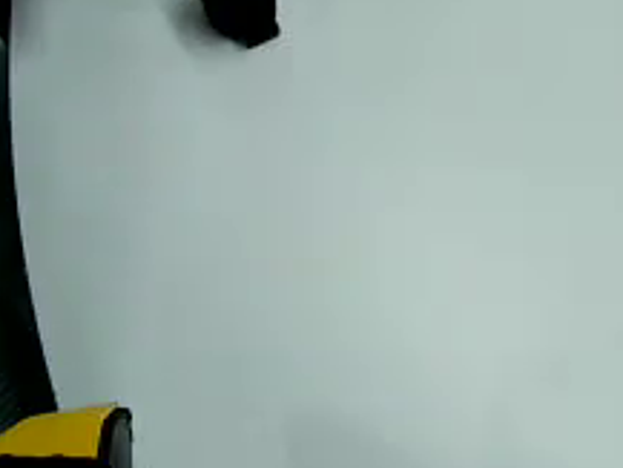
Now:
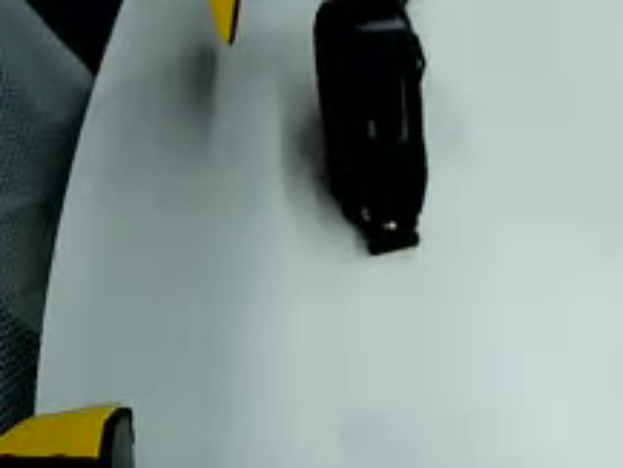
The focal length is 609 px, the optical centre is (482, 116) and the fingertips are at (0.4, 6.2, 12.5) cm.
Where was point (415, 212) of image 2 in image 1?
[272, 16]
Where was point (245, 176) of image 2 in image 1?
[144, 40]
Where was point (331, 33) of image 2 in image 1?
out of view
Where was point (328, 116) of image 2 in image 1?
out of view
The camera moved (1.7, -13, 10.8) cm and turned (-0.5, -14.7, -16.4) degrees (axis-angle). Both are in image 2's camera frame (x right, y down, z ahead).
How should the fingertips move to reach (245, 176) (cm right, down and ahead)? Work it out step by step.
Same point in image 1: (144, 40)
Lens distortion: too large to triangulate
Depth ≈ 29.1 cm
Right of the camera ≈ -12.0 cm
Down from the camera ≈ 3.1 cm
Offset = (right, down, depth) − fingertips = (-12.0, 3.1, 29.1) − (0.4, 6.2, 12.5) = (-12.4, -3.1, 16.6) cm
Would closing now pinch that exact spot? no
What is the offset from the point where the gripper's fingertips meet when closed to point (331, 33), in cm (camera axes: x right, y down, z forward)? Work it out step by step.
Same point in image 1: out of view, so can't triangulate
Depth ≈ 24.2 cm
Right of the camera ≈ -6.2 cm
Down from the camera ≈ -3.4 cm
Offset = (right, down, depth) − fingertips = (-6.2, -3.4, 24.2) − (0.4, 6.2, 12.5) = (-6.6, -9.6, 11.7) cm
Would closing now pinch that exact spot? no
